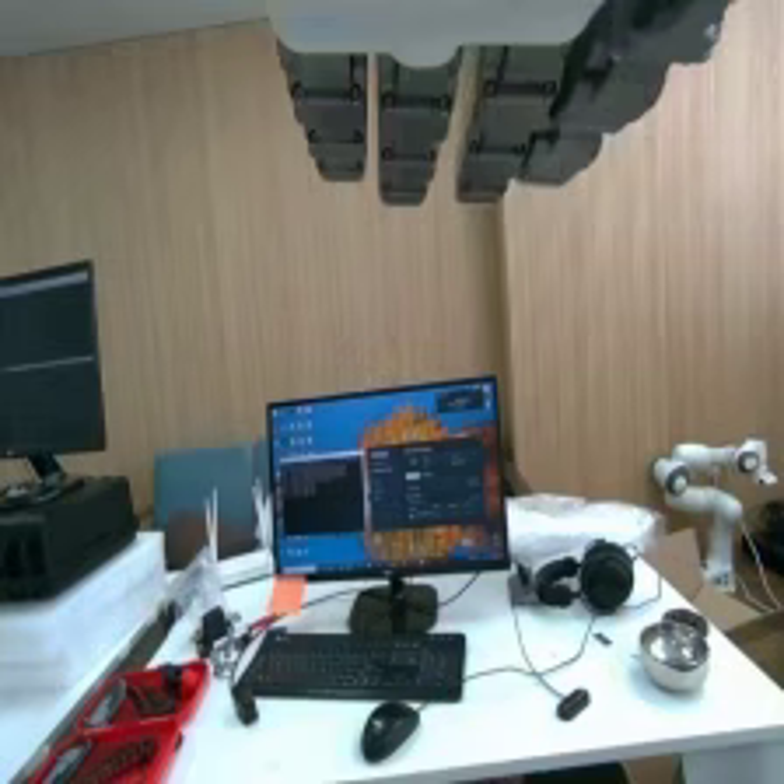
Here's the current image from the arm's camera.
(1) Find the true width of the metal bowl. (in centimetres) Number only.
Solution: 10.7
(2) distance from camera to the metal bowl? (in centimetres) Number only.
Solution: 80.3
